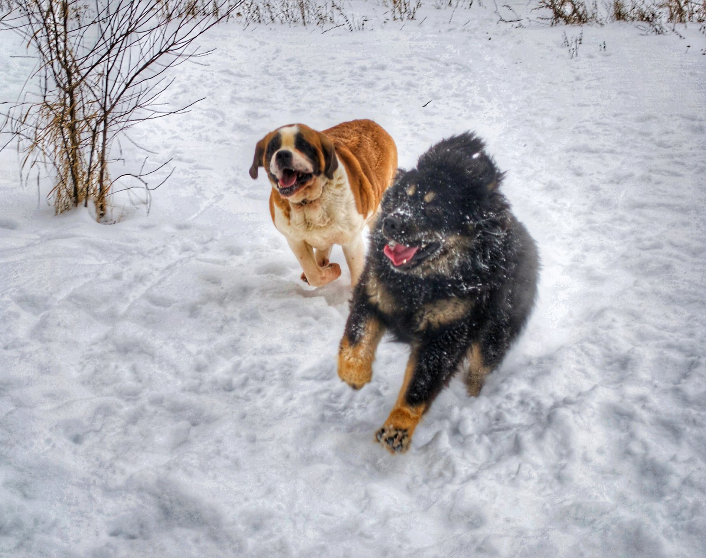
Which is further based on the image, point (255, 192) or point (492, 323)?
point (255, 192)

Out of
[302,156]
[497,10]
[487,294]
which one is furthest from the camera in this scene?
[497,10]

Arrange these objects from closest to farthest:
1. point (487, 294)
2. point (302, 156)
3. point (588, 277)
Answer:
point (487, 294) < point (302, 156) < point (588, 277)

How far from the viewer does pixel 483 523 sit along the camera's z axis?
2.03m

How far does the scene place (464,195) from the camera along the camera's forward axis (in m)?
2.43

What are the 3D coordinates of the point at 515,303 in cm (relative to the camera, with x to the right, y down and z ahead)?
(94, 14, 281)

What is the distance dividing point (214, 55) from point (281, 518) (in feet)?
25.2

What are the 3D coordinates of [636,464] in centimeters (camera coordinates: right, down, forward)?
(127, 83, 217)

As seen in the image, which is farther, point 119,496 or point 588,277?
point 588,277

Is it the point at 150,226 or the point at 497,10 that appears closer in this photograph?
the point at 150,226

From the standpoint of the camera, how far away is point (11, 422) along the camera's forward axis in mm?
2326

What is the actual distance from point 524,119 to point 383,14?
510cm

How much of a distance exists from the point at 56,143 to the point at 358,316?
10.4 feet

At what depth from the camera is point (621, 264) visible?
364 centimetres

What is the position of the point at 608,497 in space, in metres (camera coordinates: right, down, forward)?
(1.08, 0.92, 2.05)

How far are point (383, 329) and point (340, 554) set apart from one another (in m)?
1.14

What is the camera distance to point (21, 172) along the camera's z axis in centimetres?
420

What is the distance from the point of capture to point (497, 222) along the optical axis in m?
2.47

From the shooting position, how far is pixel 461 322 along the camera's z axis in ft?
8.24

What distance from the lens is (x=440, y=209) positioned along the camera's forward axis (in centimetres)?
241

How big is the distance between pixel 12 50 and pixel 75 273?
508 cm

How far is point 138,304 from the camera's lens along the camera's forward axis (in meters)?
3.29

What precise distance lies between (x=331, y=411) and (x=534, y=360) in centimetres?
127
